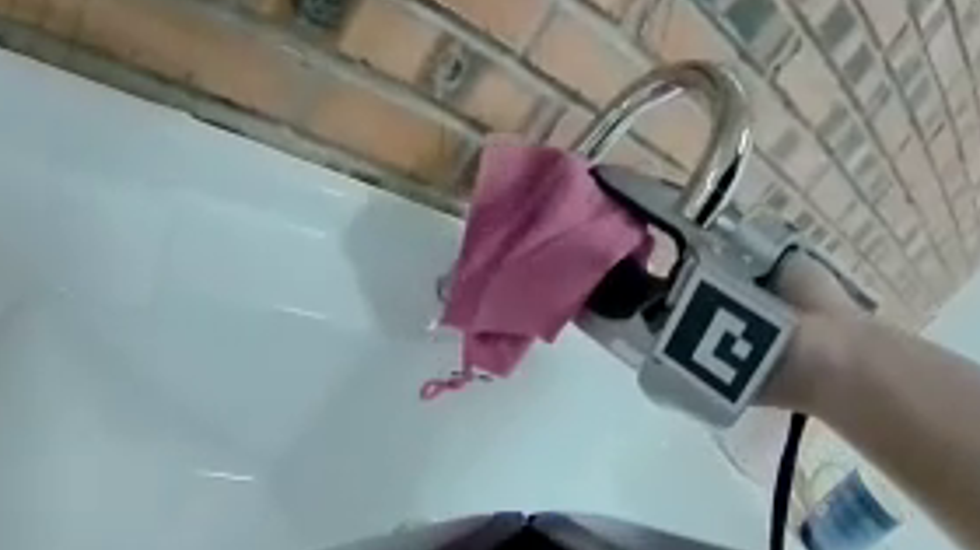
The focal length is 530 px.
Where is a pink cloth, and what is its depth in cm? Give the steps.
Position in the image: (544, 232)
Edges: (442, 320), (591, 171)
Size in the image = sqrt((591 - 442)^2 + (320 - 171)^2) = 211 px
True size ≈ 13.2 cm
Depth = focal length * true size / size in the image = 530 * 13.2 / 211 = 33.2 cm
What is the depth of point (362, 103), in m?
0.364
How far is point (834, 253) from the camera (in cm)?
72.6
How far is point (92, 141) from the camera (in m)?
0.280
